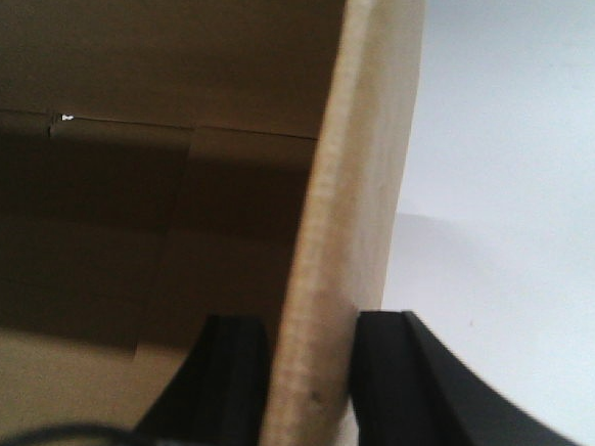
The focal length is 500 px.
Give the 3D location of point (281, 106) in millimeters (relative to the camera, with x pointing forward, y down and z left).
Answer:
(320, -74, 10)

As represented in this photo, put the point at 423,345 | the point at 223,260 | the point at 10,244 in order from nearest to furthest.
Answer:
the point at 423,345
the point at 223,260
the point at 10,244

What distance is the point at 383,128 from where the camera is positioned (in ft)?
0.39

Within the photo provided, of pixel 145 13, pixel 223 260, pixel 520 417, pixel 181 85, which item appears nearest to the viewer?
pixel 520 417

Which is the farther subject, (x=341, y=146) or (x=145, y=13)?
(x=145, y=13)

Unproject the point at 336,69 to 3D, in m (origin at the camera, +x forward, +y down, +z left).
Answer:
(0.095, -0.029, -0.007)

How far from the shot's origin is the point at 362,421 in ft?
0.30

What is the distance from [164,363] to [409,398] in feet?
0.93

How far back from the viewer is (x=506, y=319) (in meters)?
0.35

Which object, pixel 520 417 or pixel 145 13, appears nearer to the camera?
pixel 520 417

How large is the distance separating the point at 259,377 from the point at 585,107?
402mm

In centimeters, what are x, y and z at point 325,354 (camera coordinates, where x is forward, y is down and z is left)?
(8.8, 2.3, -0.5)

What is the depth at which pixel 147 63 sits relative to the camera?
30.1 cm

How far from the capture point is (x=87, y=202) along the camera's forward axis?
39.9cm

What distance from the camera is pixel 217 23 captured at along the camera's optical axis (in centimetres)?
21.3

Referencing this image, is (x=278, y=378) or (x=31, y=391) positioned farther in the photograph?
(x=31, y=391)

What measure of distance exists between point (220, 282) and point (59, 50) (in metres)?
0.18

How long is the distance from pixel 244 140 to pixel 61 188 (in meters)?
0.15

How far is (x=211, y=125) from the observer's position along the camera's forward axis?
378mm

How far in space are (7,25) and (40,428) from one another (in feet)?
0.82

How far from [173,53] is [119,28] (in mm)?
30

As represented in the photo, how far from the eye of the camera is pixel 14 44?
1.003ft

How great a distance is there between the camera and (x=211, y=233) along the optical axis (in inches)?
14.46
